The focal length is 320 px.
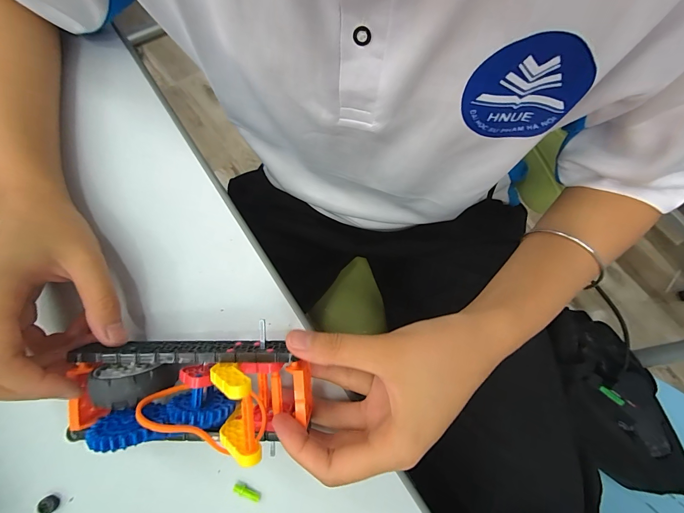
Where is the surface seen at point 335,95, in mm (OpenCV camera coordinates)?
(-4, -113, 229)

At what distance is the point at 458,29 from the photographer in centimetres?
17.3

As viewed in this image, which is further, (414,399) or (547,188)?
(547,188)

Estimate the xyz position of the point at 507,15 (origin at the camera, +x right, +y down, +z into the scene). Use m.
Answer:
(0.083, -0.121, 0.163)

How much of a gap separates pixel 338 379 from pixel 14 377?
18.1 centimetres

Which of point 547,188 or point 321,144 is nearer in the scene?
point 321,144

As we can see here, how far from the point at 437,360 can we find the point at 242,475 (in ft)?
0.522

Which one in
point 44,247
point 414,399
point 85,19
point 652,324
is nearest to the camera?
point 414,399

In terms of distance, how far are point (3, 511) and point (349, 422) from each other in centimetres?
23.3

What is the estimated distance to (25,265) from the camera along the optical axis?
19.6cm

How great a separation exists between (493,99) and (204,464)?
0.308m

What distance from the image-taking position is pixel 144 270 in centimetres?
25.7

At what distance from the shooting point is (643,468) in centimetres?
45.3

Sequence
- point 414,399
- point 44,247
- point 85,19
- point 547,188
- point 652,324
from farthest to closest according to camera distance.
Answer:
1. point 652,324
2. point 547,188
3. point 85,19
4. point 44,247
5. point 414,399

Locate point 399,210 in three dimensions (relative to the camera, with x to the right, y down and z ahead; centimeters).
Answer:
(6.3, -5.0, 35.2)

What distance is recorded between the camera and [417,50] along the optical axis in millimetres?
190

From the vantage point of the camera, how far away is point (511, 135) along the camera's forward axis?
0.734 feet

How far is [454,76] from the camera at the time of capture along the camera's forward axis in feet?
0.637

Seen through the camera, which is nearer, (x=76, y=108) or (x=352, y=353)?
(x=352, y=353)

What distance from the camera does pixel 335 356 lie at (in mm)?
188

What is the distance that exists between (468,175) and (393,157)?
0.064m

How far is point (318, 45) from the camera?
0.652ft

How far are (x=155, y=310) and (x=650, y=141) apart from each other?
14.64 inches
